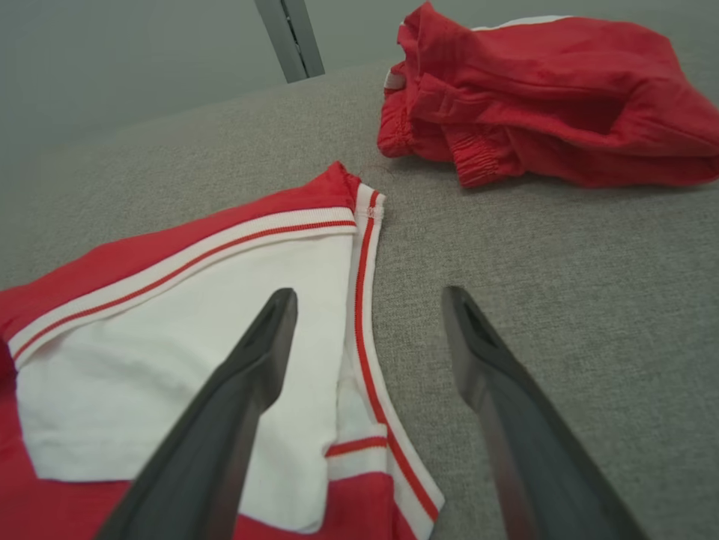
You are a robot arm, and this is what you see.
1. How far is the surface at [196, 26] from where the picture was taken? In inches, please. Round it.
22 in or so.
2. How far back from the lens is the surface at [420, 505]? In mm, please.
The camera is 123 mm from the surface at [420, 505].
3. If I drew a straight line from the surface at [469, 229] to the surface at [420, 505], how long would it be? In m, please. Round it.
About 0.12 m.
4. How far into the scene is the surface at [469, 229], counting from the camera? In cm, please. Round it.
The camera is 18 cm from the surface at [469, 229].
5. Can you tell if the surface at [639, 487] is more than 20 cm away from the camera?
Nope
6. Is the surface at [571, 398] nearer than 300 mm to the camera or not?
Yep
